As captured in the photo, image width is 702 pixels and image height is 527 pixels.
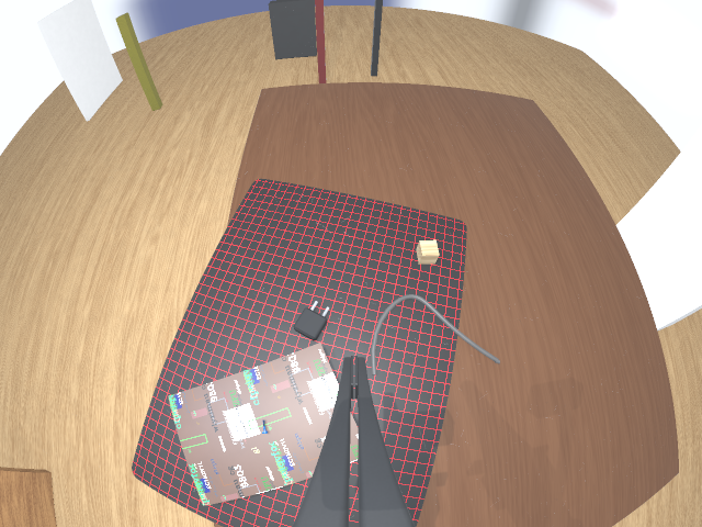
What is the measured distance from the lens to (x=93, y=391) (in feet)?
2.863

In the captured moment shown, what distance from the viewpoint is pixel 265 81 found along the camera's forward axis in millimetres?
1919

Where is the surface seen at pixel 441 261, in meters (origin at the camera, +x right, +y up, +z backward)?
(0.146, 0.003, -0.477)

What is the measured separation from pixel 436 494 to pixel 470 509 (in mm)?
58

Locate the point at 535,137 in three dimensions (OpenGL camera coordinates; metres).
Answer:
(0.499, 0.339, -0.671)

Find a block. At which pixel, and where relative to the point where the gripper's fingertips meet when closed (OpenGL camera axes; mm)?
(427, 251), offset (114, 68, -304)

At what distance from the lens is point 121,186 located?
4.651 ft

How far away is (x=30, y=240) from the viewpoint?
1232mm

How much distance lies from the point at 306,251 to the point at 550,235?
0.466 meters

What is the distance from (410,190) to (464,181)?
121 millimetres

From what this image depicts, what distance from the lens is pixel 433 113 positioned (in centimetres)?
68.7

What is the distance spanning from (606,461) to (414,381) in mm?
386

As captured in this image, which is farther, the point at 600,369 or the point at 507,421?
the point at 600,369

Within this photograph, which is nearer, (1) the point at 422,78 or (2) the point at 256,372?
(2) the point at 256,372

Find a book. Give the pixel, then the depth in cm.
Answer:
[236,426], 32.6 cm

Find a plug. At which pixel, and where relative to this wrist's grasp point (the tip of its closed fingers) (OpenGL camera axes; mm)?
(310,323), offset (-56, -31, -260)

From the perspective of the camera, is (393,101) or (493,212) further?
(393,101)

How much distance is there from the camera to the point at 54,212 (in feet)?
4.401

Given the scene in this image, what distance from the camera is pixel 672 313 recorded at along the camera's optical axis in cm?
79.5

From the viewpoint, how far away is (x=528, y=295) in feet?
1.475
